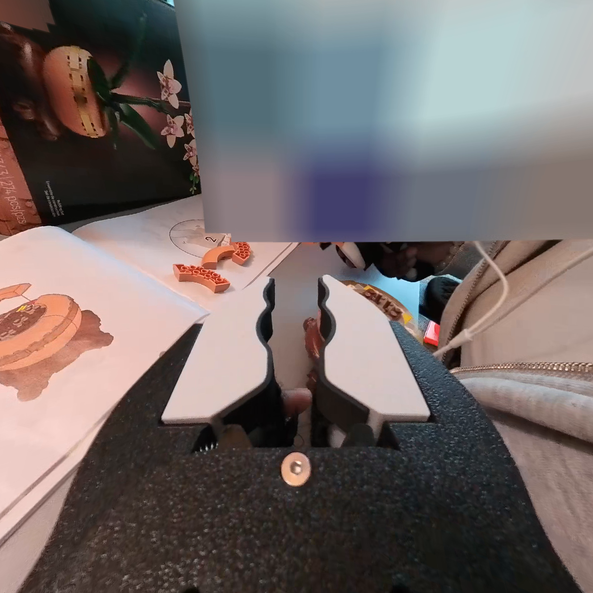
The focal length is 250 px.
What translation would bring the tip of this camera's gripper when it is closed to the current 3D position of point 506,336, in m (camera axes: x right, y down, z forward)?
(0.149, 0.037, 0.032)

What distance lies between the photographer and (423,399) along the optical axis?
0.07m

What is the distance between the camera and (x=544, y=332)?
0.15 metres

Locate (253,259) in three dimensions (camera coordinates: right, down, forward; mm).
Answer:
(-52, -45, 305)

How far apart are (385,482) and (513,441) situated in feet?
0.41

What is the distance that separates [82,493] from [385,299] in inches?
7.50

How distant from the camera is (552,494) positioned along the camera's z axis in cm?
10.2

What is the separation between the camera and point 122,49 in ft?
0.71

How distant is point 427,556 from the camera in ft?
0.13

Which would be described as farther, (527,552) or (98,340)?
(98,340)

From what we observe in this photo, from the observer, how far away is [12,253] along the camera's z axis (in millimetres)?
193

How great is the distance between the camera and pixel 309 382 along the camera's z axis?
0.20m

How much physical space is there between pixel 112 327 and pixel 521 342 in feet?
0.92

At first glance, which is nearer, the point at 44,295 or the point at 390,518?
the point at 390,518

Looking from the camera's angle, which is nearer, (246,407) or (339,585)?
(339,585)

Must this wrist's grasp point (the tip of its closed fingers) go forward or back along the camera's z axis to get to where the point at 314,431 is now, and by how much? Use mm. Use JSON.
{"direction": "forward", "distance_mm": 30}

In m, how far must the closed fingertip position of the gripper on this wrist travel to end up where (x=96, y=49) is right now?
0.26

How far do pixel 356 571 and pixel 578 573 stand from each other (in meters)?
0.12

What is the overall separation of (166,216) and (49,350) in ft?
0.69

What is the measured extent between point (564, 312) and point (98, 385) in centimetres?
28.2

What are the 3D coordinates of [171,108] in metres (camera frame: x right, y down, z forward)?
(-0.140, -0.211, 0.279)

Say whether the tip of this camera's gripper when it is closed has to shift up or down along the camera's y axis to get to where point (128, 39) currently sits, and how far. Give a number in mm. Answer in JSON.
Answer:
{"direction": "up", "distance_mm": 213}

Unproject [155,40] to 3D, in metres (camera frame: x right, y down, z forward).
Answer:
(-0.132, -0.240, 0.233)

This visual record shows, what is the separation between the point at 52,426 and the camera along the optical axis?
134 mm

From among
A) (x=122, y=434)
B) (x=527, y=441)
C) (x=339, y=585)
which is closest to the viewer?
(x=339, y=585)

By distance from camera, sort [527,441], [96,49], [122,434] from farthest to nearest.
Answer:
[96,49] → [527,441] → [122,434]

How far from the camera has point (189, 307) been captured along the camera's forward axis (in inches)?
8.25
